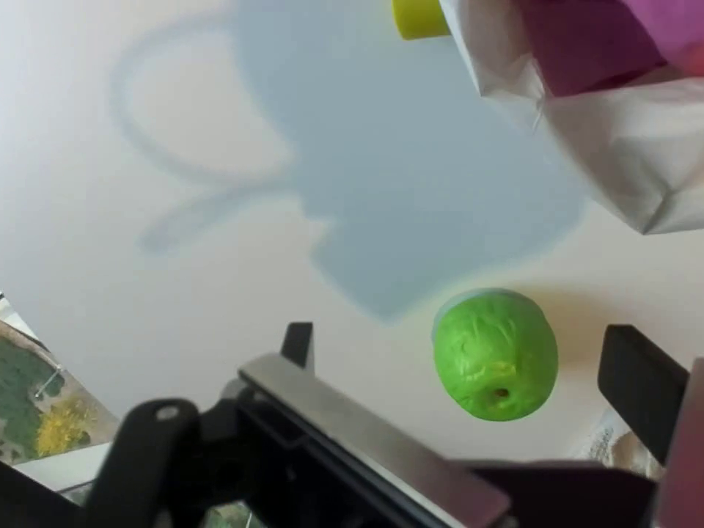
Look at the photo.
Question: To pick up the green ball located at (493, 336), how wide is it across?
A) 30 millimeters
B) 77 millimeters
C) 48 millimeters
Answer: B)

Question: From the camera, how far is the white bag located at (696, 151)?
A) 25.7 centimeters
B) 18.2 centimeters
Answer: B)

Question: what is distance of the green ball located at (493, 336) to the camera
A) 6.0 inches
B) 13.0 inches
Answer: B)

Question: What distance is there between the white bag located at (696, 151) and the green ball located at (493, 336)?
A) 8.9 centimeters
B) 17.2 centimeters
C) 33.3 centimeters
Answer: B)

